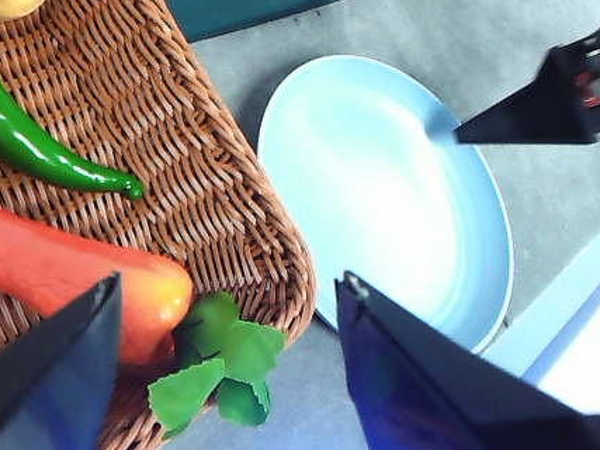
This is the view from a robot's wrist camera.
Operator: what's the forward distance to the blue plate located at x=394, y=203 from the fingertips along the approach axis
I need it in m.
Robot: 0.278
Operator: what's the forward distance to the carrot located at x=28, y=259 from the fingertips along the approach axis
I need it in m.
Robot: 0.108
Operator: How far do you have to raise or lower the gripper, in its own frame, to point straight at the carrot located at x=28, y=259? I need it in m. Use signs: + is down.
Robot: 0.046
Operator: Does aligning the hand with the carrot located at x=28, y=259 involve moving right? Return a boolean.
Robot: false
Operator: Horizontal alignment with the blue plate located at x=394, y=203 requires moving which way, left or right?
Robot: right
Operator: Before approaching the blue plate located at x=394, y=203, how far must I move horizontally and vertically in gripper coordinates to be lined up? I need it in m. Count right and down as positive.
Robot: (0.106, 0.099)
